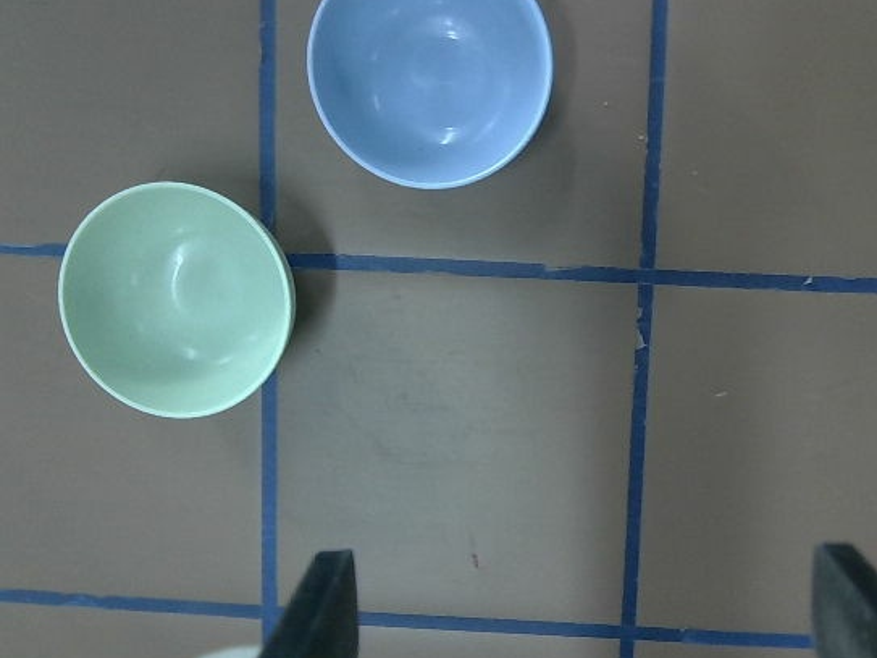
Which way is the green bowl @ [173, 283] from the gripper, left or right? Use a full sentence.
With the gripper as reference, the green bowl @ [173, 283] sits to the left.

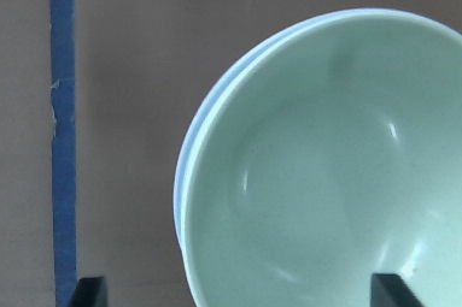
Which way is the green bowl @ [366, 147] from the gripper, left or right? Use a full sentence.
With the gripper as reference, the green bowl @ [366, 147] sits to the right.

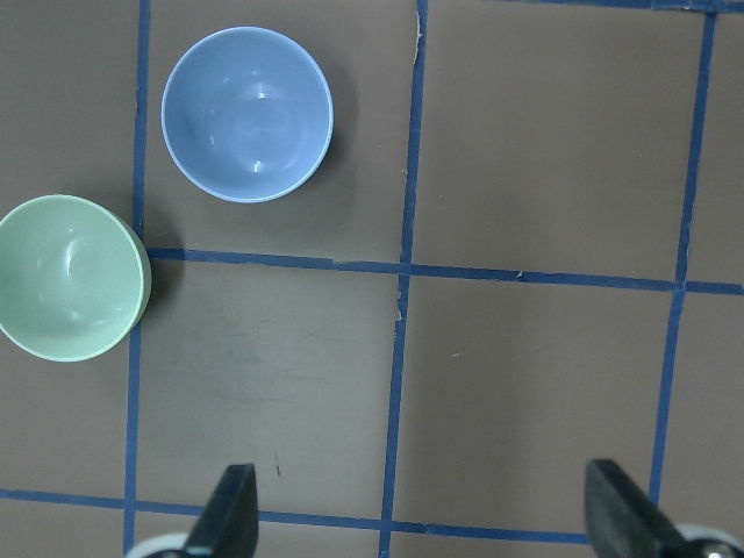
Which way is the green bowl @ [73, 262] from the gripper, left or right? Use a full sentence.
With the gripper as reference, the green bowl @ [73, 262] sits to the left.

